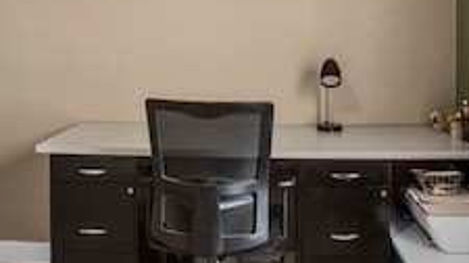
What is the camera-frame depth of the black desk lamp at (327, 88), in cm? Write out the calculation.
Opposite edges: (330, 57), (329, 132)
Physical size across the view: about 37.9 cm
Apparent size = sqrt((330 - 329)^2 + (132 - 57)^2) = 75 px
Focal length: about 600 px
Depth = focal length * physical size / apparent size = 600 * 37.9 / 75 = 303.2 cm
